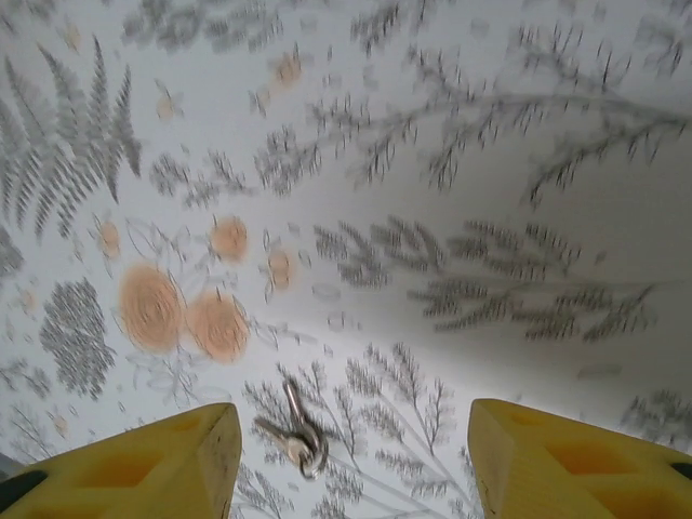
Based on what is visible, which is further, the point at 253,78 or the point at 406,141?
the point at 253,78

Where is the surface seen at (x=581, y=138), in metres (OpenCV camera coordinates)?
(0.066, -0.034, 0.119)

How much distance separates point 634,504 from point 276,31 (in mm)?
170

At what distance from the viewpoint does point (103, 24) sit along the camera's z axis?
19.6 centimetres

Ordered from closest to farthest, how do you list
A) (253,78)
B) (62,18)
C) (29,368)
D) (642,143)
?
(642,143) → (253,78) → (62,18) → (29,368)

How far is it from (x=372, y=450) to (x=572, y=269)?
9.2cm

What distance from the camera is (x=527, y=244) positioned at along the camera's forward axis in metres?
0.13

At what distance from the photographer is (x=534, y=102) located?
12.4 cm

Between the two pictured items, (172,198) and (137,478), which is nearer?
(137,478)

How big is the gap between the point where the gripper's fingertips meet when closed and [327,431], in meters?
0.07

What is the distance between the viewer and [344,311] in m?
0.15

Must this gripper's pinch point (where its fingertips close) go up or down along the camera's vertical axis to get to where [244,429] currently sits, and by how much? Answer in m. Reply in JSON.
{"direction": "down", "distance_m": 0.036}

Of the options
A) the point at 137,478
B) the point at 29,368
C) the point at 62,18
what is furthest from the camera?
the point at 29,368

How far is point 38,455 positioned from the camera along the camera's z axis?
241mm

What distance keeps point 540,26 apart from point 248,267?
0.13 m

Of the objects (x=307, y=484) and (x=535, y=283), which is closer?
(x=535, y=283)

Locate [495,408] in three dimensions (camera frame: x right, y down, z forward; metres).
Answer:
(0.029, 0.030, 0.084)

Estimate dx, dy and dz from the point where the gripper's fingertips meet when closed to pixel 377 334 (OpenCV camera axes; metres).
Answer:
(0.009, -0.009, 0.056)

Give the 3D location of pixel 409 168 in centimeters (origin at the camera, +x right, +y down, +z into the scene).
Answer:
(2.0, -3.0, 14.0)

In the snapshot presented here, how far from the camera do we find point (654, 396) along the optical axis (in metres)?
0.12

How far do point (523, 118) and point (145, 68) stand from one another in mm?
162

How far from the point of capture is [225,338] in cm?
17.7

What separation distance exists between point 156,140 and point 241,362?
4.14 inches

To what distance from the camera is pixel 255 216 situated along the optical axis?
16.7 cm

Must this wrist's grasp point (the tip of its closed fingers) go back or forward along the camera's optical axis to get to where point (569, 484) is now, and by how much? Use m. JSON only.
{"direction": "back", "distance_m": 0.035}

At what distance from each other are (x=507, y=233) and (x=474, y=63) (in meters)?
0.05

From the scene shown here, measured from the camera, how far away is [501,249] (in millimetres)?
130
